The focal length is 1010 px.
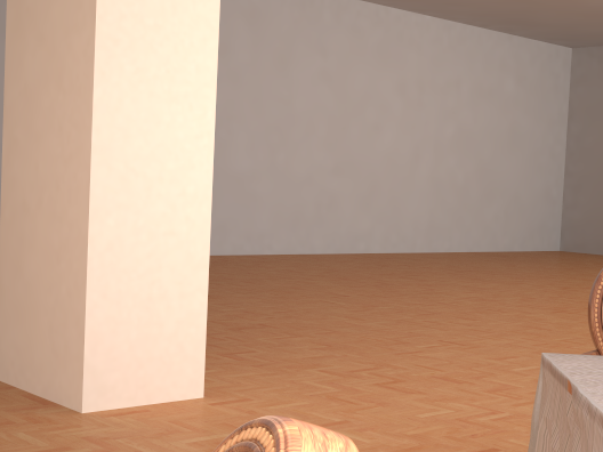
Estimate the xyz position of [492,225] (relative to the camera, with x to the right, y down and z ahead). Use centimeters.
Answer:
(352, -1, 1848)

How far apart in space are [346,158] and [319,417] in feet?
37.7

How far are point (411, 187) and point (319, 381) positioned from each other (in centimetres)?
1173

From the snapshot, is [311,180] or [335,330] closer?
[335,330]

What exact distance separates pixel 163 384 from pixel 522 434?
66.4 inches

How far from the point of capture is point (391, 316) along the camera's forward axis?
27.7ft

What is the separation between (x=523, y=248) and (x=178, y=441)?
1574 cm

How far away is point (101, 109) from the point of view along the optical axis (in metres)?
4.53

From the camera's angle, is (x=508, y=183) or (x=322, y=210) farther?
(x=508, y=183)

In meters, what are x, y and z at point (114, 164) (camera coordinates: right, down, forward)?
(-0.83, -0.27, 4.59)

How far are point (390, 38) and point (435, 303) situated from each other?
7806 mm

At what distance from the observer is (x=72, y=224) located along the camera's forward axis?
4.63 m

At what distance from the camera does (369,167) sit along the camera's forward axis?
16.3 meters

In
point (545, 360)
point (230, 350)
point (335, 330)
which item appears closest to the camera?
point (545, 360)

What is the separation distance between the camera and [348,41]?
15.9 m

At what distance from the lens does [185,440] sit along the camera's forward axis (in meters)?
4.16

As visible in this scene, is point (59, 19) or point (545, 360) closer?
point (545, 360)

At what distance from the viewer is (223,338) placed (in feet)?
22.6

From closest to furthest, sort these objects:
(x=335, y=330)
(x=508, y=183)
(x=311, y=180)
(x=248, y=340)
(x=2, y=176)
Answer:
(x=2, y=176) → (x=248, y=340) → (x=335, y=330) → (x=311, y=180) → (x=508, y=183)

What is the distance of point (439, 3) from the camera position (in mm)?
15884

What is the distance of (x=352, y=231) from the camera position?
53.0 ft

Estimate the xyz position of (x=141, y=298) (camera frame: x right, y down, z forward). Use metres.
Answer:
(-0.74, 0.34, 4.72)

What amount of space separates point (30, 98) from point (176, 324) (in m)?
1.30
